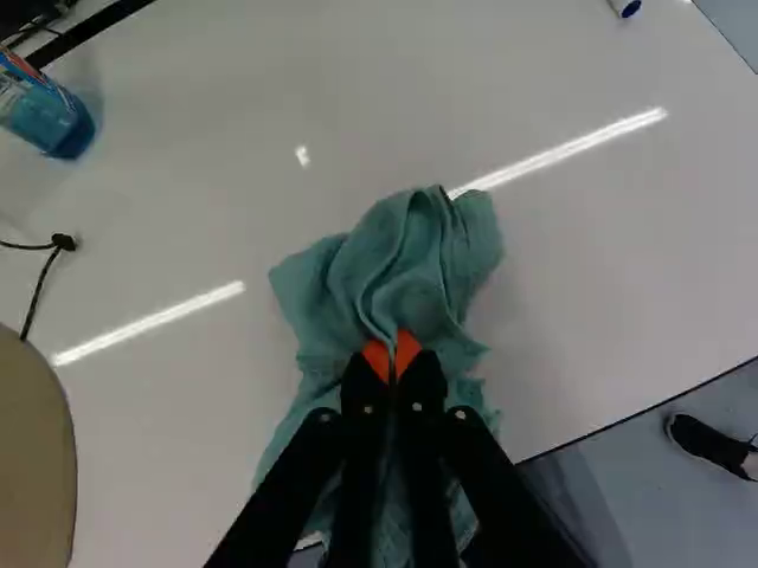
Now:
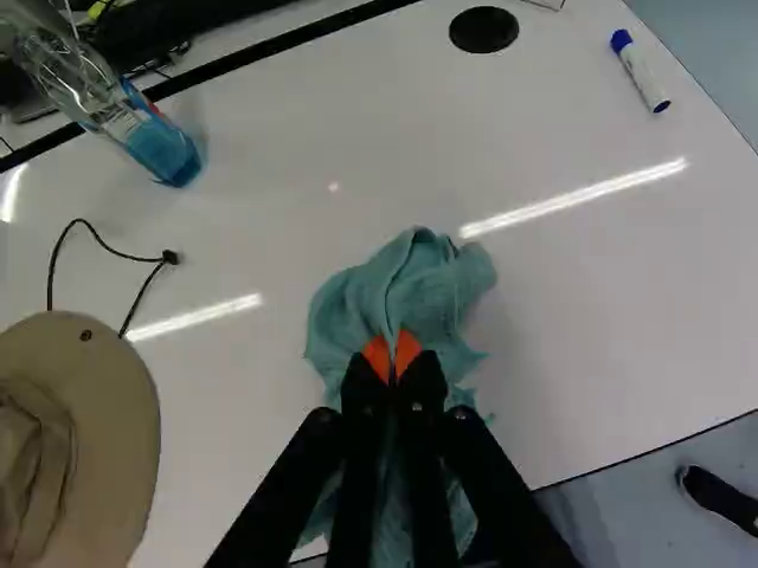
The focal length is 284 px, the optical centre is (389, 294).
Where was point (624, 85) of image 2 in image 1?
out of view
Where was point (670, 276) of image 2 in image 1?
[648, 211]
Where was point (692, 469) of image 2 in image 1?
[679, 417]
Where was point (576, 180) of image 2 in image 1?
[534, 105]
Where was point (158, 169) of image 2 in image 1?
[41, 141]
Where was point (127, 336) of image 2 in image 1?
[33, 340]
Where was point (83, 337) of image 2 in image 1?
out of view
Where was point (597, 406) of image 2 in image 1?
[565, 371]
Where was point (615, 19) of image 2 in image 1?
out of view
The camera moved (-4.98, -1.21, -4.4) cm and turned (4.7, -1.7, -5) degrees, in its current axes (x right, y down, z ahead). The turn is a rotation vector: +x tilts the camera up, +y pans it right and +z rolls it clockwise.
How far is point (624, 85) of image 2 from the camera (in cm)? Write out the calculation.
Same point in image 1: out of view, so can't triangulate
Depth by eye ≈ 31.9 cm
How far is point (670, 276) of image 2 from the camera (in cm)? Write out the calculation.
Same point in image 1: (648, 211)
Lens distortion: small
With the camera's turn undone = (648, 211) rotated by (-4.7, 1.7, 5) degrees = (665, 257)
Shift in y = 257 - 276 = -19 px
Pixels from centre = 257 - 294 = -37 px
Depth = (focal length · move down - pixels from centre · move ahead) / shift = (284 · (-1.21) - (-37) · (-4.4)) / (-19) = (-343.64 - 162.8) / (-19) = -506.44 / (-19) = 26.7 cm
